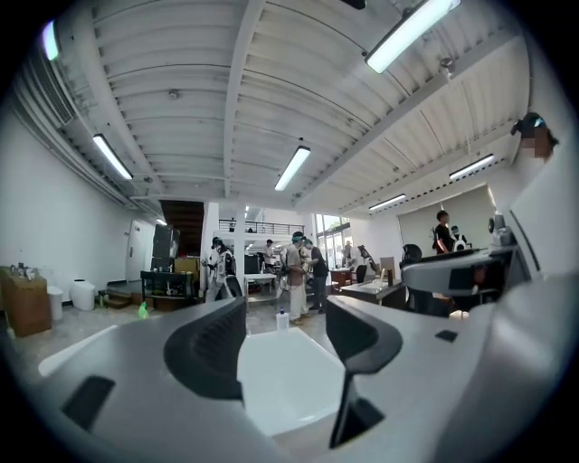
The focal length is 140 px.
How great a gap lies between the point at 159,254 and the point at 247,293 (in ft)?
7.377

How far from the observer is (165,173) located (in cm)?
191.1

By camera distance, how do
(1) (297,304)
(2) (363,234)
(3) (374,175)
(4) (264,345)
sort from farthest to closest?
(2) (363,234), (3) (374,175), (1) (297,304), (4) (264,345)

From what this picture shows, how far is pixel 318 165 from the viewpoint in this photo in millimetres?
2349

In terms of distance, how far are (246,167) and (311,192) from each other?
1.496 metres

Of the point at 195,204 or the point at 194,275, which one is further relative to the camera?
the point at 195,204

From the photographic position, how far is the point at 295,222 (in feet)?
18.220

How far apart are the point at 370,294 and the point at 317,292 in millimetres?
1696

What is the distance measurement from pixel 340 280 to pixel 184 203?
4824mm

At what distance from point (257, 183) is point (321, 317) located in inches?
119.18

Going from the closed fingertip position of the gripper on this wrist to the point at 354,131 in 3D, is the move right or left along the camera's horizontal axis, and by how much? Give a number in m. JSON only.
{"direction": "right", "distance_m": 0.951}

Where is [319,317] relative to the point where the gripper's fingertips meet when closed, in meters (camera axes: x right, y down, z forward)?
(0.609, 1.550, 2.125)

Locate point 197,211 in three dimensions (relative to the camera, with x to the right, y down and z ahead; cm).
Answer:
(-250.5, -57.0, 344.4)

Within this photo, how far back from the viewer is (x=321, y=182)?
2.624 meters

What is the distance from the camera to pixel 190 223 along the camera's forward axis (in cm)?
354.2

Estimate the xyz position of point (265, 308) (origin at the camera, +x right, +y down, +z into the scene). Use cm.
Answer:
(-46.8, 174.7, 280.5)

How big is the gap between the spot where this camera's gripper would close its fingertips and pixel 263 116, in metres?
1.969

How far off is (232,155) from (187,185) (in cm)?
159.7

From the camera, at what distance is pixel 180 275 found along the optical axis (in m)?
2.247

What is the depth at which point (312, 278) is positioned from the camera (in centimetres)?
276.8

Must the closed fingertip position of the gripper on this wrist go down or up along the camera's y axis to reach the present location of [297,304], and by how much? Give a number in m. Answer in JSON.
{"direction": "down", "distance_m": 1.192}

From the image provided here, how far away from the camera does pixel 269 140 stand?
177.9cm

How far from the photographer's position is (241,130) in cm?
156.4

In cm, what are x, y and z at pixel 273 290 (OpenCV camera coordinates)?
(-31.6, 148.3, 322.3)

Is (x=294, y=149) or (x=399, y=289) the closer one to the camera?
(x=399, y=289)

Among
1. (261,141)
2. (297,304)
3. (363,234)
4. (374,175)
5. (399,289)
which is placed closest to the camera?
(399,289)
